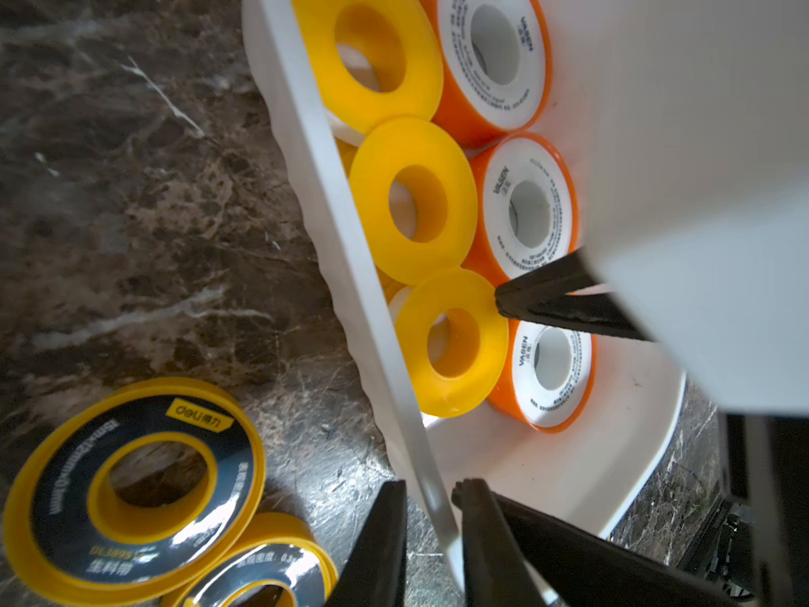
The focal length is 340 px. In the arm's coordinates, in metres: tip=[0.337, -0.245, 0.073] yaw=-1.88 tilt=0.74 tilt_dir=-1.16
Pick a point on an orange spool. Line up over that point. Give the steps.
Orange spool: pixel (499, 77)
Where the gripper would land: (433, 495)
Gap right in the picture ~ 0.061 m
Gap up in the picture ~ 0.148 m
Picture right, in the arm's axes = (cos(yaw), sin(yaw)) = (cos(-1.88), sin(-1.88)) = (-0.304, -0.953)
Picture up, in the arm's axes = (-sin(yaw), cos(yaw)) = (0.953, -0.304)
Move = gap right * picture right + gap up * picture up = 0.061 * (-0.304, -0.953) + 0.148 * (0.953, -0.304) = (0.122, -0.103) m
Target = tip + move = (0.337, -0.245) + (0.122, -0.103) = (0.459, -0.348) m
Distance to move = sqrt(0.122**2 + (-0.103)**2) = 0.160 m
Already lined up (within 0.02 m)? 0.160 >= 0.02, so no
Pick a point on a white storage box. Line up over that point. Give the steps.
White storage box: pixel (576, 473)
Where the gripper would land: (433, 495)
Gap right in the picture ~ 0.092 m
Gap up in the picture ~ -0.025 m, after correcting for the viewing angle (in raw pixels, the point is above the landing spot)
Picture right, in the arm's axes = (cos(yaw), sin(yaw)) = (cos(-1.88), sin(-1.88)) = (-0.304, -0.953)
Picture up, in the arm's axes = (-sin(yaw), cos(yaw)) = (0.953, -0.304)
Move = gap right * picture right + gap up * picture up = 0.092 * (-0.304, -0.953) + (-0.025) * (0.953, -0.304) = (-0.052, -0.080) m
Target = tip + move = (0.337, -0.245) + (-0.052, -0.080) = (0.285, -0.325) m
Distance to move = sqrt((-0.052)**2 + (-0.080)**2) = 0.095 m
Already lined up (within 0.02 m)? 0.095 >= 0.02, so no
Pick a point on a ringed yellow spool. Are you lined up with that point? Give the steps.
Ringed yellow spool: pixel (384, 28)
Where the gripper would land: (433, 495)
Gap right in the picture ~ 0.002 m
Gap up in the picture ~ 0.145 m
Picture right, in the arm's axes = (cos(yaw), sin(yaw)) = (cos(-1.88), sin(-1.88)) = (-0.304, -0.953)
Picture up, in the arm's axes = (-sin(yaw), cos(yaw)) = (0.953, -0.304)
Move = gap right * picture right + gap up * picture up = 0.002 * (-0.304, -0.953) + 0.145 * (0.953, -0.304) = (0.138, -0.046) m
Target = tip + move = (0.337, -0.245) + (0.138, -0.046) = (0.475, -0.291) m
Distance to move = sqrt(0.138**2 + (-0.046)**2) = 0.145 m
Lined up (within 0.02 m)? 0.145 >= 0.02, so no
